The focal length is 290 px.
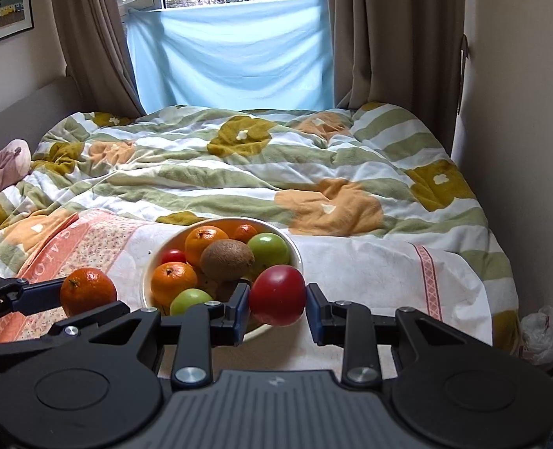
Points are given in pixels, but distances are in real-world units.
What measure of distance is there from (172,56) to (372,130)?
3.894 ft

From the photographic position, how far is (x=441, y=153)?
0.88 m

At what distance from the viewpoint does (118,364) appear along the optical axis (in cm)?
5.4

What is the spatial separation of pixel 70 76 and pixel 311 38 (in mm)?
1442

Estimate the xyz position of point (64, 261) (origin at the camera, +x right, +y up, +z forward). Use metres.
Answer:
(-0.372, -0.067, 0.413)

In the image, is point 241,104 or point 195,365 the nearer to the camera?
point 195,365

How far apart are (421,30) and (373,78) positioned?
13.92 inches

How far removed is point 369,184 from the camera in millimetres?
785

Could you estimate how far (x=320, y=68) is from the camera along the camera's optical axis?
1.35 metres

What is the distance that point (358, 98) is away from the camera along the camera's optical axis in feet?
3.83

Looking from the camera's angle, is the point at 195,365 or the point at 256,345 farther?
the point at 256,345

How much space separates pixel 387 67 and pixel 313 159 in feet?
1.94

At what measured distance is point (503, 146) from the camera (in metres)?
0.79

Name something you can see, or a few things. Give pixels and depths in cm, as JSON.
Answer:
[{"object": "red apple", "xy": [277, 294], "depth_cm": 13.5}]

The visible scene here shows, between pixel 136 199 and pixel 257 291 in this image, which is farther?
pixel 136 199

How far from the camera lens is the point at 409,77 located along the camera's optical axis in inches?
41.79

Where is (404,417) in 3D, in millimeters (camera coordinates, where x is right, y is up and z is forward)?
(23, -35, 40)

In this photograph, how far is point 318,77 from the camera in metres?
1.39
